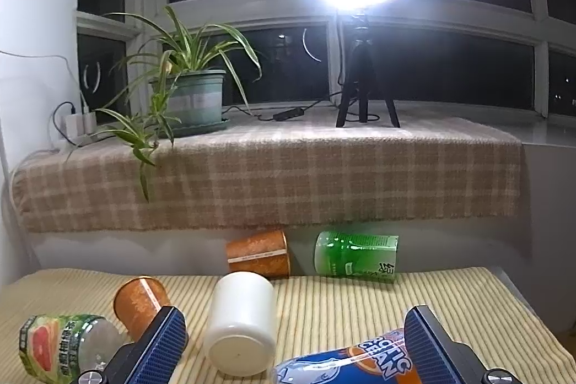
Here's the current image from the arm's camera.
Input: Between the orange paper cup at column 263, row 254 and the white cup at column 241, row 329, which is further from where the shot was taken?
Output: the orange paper cup
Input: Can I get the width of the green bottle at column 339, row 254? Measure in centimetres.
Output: 5.9 cm
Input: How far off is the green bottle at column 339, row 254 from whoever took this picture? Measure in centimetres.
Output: 46.2 cm
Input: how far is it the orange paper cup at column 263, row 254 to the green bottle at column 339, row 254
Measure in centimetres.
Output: 10.5 cm
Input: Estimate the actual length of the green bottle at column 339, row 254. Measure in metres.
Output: 0.113 m
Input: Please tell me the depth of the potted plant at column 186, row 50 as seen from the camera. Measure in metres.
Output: 0.555 m
